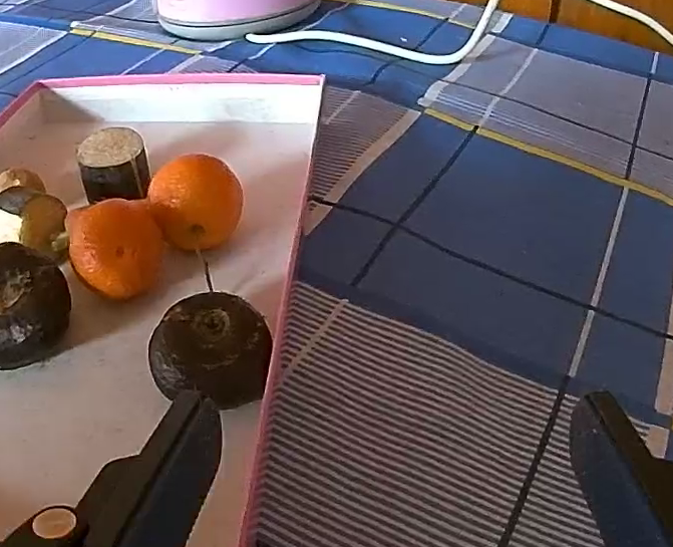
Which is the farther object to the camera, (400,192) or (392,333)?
(400,192)

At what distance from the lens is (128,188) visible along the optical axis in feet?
0.931

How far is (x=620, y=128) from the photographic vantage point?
36.3 cm

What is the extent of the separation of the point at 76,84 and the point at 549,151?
0.288 meters

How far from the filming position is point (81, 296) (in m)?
0.244

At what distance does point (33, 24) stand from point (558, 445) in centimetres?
57.7

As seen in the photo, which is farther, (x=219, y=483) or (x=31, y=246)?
(x=31, y=246)

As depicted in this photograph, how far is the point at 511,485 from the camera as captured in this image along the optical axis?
0.618 ft

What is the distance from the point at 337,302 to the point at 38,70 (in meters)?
0.348

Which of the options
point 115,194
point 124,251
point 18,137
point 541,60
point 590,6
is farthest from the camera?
point 590,6

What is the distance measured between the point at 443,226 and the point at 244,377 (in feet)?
0.445

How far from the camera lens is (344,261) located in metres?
0.266

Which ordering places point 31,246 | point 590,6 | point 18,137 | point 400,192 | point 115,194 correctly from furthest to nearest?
point 590,6, point 18,137, point 400,192, point 115,194, point 31,246

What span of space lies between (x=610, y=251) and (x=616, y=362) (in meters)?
0.071

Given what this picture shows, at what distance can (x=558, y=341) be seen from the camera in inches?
9.30

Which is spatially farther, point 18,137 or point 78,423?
point 18,137

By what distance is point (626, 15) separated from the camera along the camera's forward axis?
451 mm

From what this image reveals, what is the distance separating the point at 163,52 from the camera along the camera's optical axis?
0.434 metres

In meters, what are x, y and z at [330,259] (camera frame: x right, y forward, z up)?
(-0.003, 0.267, 0.006)

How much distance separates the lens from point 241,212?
259mm

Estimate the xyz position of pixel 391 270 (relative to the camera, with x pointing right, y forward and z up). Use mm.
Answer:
(23, 264, 1)

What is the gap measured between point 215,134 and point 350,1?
0.247 metres

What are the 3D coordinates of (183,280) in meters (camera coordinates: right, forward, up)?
(-0.064, 0.251, -0.003)
